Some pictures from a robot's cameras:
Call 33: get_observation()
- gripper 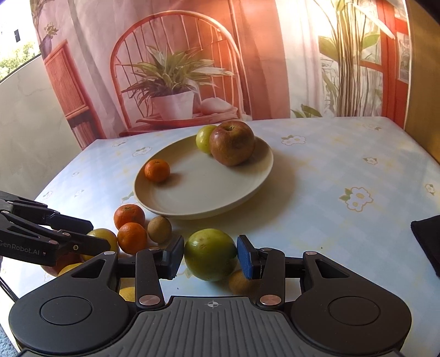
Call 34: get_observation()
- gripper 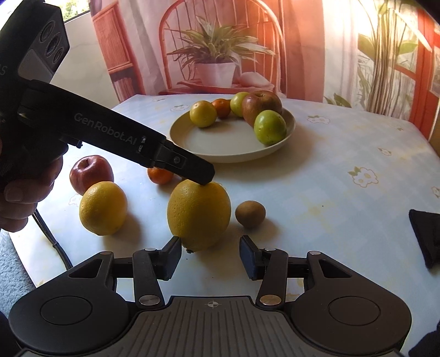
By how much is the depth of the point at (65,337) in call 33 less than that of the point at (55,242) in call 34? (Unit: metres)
0.180 meters
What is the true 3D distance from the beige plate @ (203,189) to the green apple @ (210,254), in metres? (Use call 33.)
0.149 meters
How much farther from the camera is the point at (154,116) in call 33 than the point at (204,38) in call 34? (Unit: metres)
0.122 meters
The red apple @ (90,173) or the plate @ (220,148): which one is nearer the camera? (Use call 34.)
the red apple
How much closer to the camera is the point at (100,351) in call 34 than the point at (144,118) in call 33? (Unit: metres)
0.590 meters
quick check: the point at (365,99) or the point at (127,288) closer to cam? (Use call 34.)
the point at (127,288)
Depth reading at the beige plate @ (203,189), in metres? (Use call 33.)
0.271 meters
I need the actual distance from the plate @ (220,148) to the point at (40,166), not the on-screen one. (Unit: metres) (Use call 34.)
0.234 meters
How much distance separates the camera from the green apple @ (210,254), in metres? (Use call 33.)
0.129 meters
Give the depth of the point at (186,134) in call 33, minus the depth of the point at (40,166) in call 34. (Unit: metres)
0.339 meters
